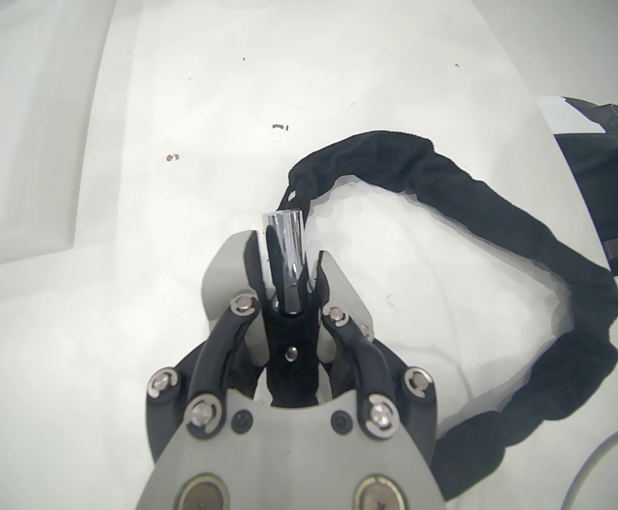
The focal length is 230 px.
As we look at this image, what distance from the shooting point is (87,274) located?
0.13 meters

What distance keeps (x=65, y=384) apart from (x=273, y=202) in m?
0.16

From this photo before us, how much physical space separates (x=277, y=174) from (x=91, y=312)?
13.8 cm

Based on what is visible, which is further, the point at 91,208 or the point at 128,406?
the point at 91,208

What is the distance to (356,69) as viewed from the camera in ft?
0.54

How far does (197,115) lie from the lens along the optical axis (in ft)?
0.52

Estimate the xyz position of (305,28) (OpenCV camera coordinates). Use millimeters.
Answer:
(8, -186, 175)

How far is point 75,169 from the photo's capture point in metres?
0.15

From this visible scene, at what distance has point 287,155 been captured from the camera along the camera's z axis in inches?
5.82

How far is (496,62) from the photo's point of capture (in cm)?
16.4

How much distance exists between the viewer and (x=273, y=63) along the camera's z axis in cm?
16.7

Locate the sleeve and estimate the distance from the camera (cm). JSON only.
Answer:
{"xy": [499, 220], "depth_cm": 12.0}

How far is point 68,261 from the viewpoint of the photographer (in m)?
0.14

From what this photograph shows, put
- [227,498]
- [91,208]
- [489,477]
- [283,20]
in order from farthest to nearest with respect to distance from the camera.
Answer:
[283,20], [91,208], [489,477], [227,498]

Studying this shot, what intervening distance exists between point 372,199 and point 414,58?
12.7cm

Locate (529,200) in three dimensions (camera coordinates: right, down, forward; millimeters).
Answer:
(149, -37, 137)

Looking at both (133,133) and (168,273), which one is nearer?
(168,273)

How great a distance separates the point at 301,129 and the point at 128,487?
22.9cm
